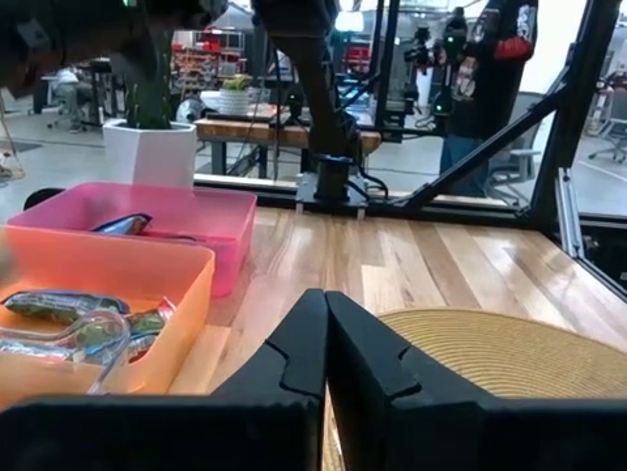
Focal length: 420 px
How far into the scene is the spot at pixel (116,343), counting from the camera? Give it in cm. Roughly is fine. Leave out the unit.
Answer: 31
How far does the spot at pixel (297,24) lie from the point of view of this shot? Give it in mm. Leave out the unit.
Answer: 474
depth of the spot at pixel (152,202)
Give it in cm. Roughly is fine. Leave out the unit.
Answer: 61
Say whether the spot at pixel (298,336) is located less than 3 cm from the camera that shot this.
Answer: no
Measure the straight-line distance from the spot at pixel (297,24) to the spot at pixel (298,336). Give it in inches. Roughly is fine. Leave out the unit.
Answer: 19
